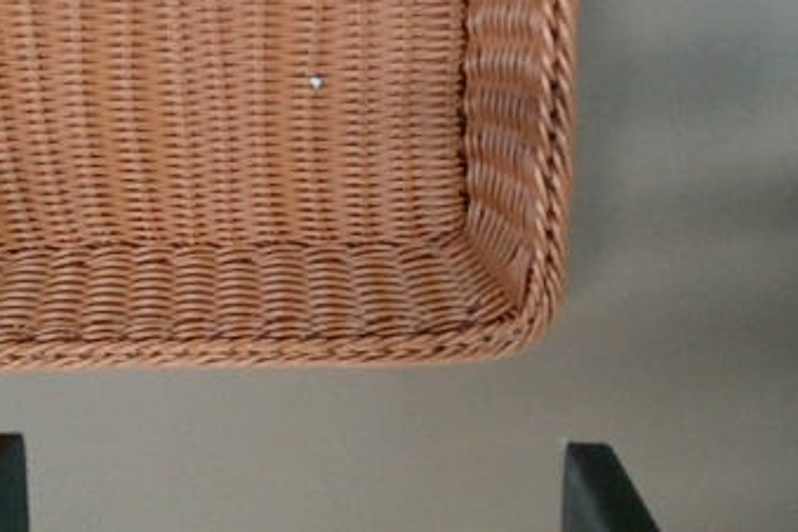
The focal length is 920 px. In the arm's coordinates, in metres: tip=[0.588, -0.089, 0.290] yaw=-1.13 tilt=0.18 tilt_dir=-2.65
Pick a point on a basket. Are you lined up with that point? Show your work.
Basket: pixel (521, 76)
Where the gripper would land: (325, 117)
Error right in the image ≈ 0.087 m
Error up in the image ≈ 0.027 m
Image right, in the arm's axes = (cos(yaw), sin(yaw)) = (cos(-1.13), sin(-1.13)) = (0.427, -0.904)
Image up, in the arm's axes = (-sin(yaw), cos(yaw)) = (0.904, 0.427)
Move = error right * image right + error up * image up = 0.087 * (0.427, -0.904) + 0.027 * (0.904, 0.427) = (0.062, -0.067) m
New position = tip + move = (0.588, -0.089) + (0.062, -0.067) = (0.650, -0.156) m
Length of the move = sqrt(0.062^2 + (-0.067)^2) = 0.091 m
Lined up (within 0.02 m)? 0.091 >= 0.02, so no
